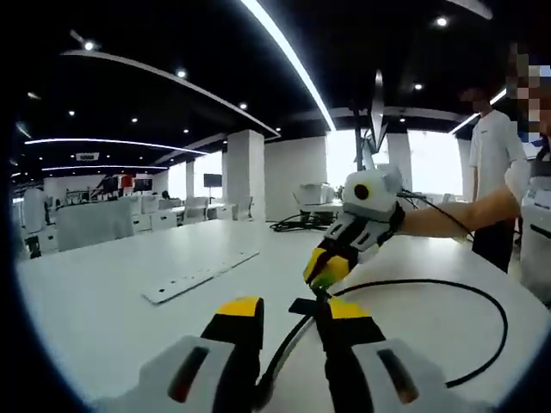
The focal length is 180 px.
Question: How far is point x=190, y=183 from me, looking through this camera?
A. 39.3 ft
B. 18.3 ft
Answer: B

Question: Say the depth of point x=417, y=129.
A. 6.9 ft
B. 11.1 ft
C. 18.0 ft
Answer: B

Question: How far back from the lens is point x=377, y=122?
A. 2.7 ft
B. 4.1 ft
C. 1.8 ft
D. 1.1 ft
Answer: A

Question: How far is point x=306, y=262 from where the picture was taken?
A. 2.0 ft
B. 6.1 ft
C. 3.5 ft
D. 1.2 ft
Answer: D

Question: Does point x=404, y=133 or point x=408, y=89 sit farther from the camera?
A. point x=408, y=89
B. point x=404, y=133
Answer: B

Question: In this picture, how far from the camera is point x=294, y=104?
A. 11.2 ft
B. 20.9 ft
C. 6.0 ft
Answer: A

